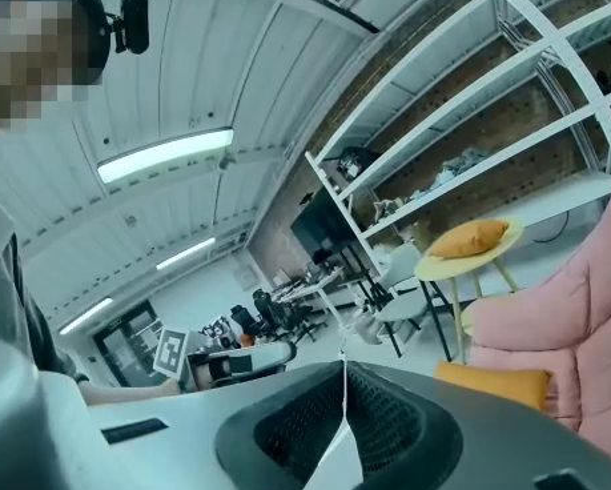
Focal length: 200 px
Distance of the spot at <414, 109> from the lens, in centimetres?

158.9 centimetres

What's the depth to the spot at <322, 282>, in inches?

114.9 inches

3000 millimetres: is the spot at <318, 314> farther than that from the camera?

yep

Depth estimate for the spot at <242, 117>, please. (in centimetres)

227.3 centimetres

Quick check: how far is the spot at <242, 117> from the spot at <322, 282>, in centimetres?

242.6 centimetres

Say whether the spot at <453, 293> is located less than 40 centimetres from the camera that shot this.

nope

